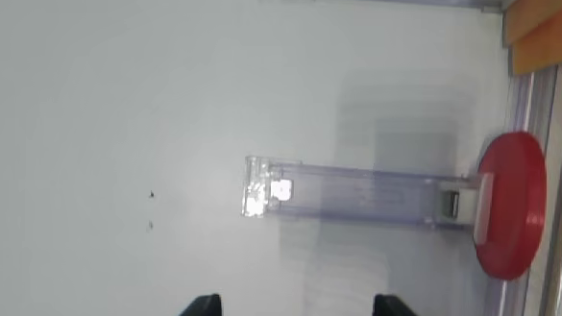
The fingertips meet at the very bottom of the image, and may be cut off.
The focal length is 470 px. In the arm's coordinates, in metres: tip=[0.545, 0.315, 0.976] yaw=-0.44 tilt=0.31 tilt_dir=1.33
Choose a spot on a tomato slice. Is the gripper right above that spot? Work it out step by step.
Tomato slice: at (510, 205)
Spot straight below the gripper: (309, 226)
Offset right in the picture ≈ 0.106 m
Offset up in the picture ≈ 0.019 m
Picture right, in the arm's axes = (cos(yaw), sin(yaw)) = (cos(-0.44), sin(-0.44)) = (0.905, -0.426)
Picture up, in the arm's axes = (-sin(yaw), cos(yaw)) = (0.426, 0.905)
Move = offset right · picture right + offset up · picture up = 0.106 · (0.905, -0.426) + 0.019 · (0.426, 0.905) = (0.104, -0.028) m
Goal = tip + move = (0.545, 0.315) + (0.104, -0.028) = (0.649, 0.287) m
Length of the move = √(0.104² + (-0.028)²) = 0.108 m
Lined up (within 0.02 m)? 0.108 ≥ 0.02, so no
